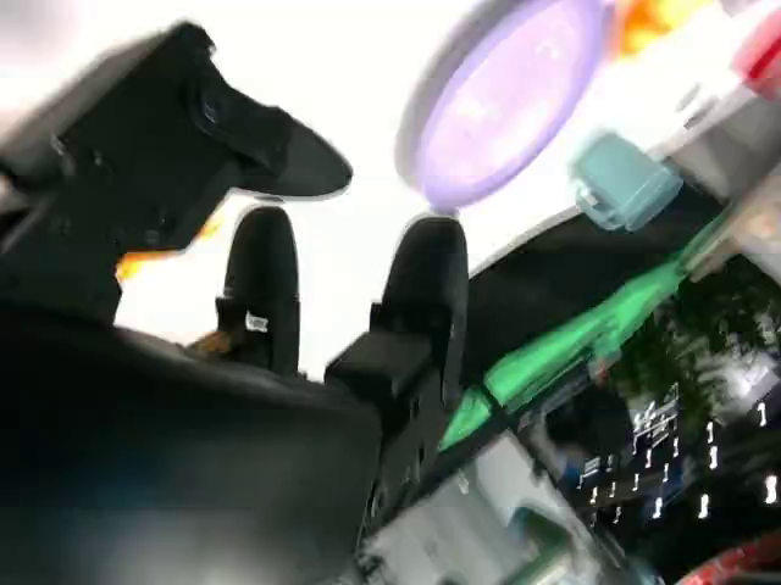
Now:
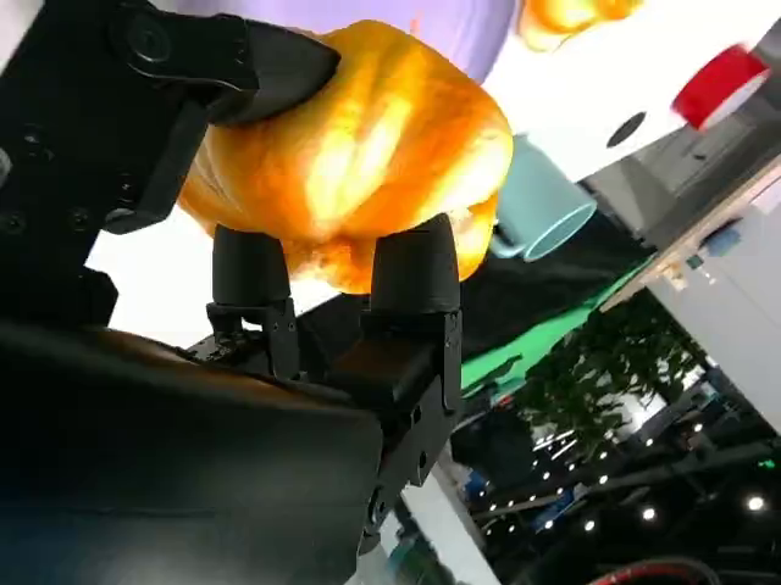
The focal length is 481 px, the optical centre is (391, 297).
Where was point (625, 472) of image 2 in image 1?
[736, 441]
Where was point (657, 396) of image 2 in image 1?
[760, 354]
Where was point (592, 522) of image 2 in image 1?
[707, 494]
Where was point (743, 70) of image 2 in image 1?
out of view
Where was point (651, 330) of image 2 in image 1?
[744, 287]
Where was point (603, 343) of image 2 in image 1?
[693, 306]
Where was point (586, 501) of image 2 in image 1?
[696, 477]
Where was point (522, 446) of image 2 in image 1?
[619, 422]
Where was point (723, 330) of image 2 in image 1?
out of view
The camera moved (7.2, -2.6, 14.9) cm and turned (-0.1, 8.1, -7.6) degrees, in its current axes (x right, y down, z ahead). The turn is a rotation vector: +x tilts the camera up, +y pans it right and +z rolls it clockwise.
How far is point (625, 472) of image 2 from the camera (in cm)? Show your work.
In image 1: (736, 441)
Lens distortion: small
Without the rotation = (736, 441) rotated by (0.1, -8.1, 7.6) degrees = (623, 465)
Shift in y = 465 − 472 = -7 px, too small to triangulate
Estimated depth ≈ 446.6 cm
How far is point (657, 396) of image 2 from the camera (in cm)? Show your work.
In image 1: (760, 354)
Lens distortion: small
Without the rotation = (760, 354) rotated by (0.1, -8.1, 7.6) degrees = (653, 388)
Shift in y = 388 − 396 = -8 px, too small to triangulate
Estimated depth ≈ 392.5 cm
